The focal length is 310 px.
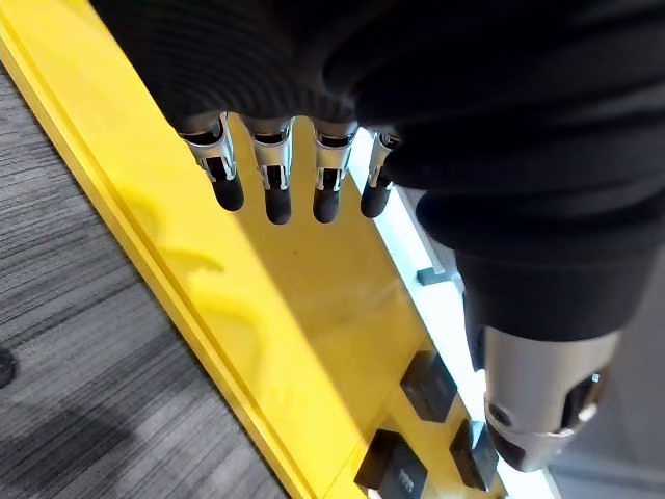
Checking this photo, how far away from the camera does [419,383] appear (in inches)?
22.12

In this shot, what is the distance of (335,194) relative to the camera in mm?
167

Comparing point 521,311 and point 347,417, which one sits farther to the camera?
point 347,417

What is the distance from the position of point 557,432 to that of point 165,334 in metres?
0.58

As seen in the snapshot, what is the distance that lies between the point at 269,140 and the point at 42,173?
0.54m

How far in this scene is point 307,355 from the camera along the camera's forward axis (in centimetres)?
46.7

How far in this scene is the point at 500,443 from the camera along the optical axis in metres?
0.09

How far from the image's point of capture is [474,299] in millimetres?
70

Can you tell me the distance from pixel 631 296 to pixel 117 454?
62.1cm

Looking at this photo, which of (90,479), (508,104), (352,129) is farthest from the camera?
(90,479)

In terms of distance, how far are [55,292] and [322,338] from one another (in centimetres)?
39.1

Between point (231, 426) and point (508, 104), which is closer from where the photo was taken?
point (508, 104)

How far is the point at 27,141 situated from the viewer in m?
0.46

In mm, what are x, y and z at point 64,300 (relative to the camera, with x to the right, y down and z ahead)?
(-399, 58, 458)

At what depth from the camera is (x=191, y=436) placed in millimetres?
529

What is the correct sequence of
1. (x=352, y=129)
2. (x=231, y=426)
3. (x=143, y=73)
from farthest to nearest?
(x=231, y=426)
(x=352, y=129)
(x=143, y=73)

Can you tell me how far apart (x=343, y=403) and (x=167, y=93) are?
489mm

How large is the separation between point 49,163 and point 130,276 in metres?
0.20

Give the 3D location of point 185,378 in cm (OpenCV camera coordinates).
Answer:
(-26.4, 20.2, 54.1)

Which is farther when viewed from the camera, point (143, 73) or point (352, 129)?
point (352, 129)

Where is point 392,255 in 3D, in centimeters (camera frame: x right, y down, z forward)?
(10.7, -1.2, 63.4)

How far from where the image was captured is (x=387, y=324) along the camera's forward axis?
0.58 metres

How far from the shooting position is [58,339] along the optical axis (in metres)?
0.45
